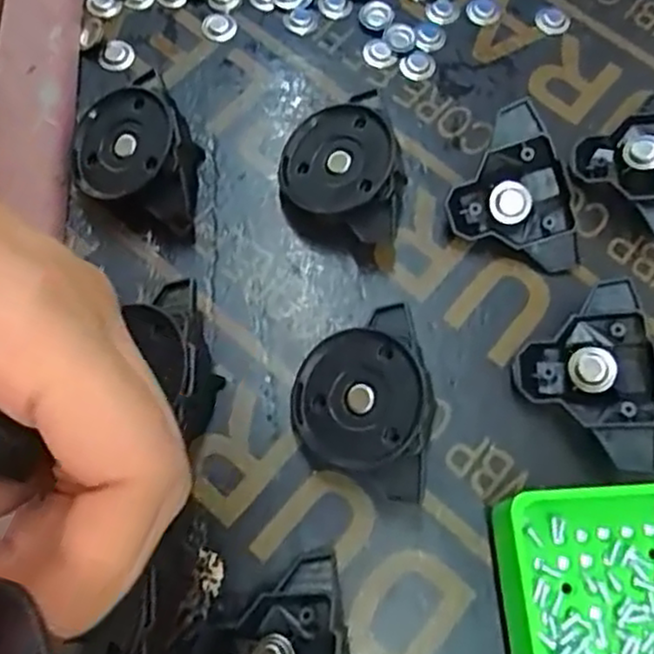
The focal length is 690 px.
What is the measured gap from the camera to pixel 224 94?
269 millimetres

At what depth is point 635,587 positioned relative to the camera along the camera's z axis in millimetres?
212

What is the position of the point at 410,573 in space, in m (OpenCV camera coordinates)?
(0.026, 0.075, 0.226)

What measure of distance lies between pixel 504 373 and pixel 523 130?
0.085 meters

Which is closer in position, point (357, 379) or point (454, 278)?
point (357, 379)

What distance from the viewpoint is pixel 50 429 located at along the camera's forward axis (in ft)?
0.436

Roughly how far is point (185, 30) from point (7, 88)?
74 millimetres

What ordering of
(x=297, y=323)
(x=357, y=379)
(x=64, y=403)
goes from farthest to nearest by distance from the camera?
(x=297, y=323), (x=357, y=379), (x=64, y=403)

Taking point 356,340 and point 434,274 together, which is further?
point 434,274

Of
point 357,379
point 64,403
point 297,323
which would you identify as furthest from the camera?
point 297,323

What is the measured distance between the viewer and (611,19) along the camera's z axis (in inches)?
11.03

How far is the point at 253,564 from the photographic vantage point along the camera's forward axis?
226mm

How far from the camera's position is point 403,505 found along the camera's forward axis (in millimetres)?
230

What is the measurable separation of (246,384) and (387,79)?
0.441ft

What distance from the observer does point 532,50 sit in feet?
0.903

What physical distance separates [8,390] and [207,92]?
0.570 feet

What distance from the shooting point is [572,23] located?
0.912ft

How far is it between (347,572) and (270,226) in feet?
0.395

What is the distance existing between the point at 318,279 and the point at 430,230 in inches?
1.79

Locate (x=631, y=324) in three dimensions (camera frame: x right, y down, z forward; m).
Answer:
(0.101, -0.001, 0.229)

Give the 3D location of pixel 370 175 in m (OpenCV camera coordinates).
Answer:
(0.015, -0.052, 0.232)

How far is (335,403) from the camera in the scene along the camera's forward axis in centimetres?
22.4

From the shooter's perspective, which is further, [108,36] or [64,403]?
[108,36]
